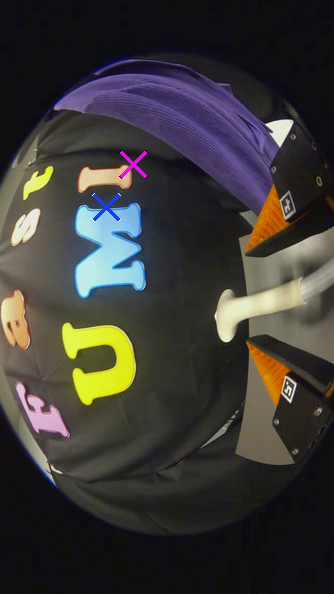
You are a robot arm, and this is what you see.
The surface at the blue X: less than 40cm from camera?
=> No.
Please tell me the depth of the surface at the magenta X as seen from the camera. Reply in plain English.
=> It's 69.3cm away.
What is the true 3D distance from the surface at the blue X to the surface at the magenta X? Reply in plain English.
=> About 37.3cm apart.
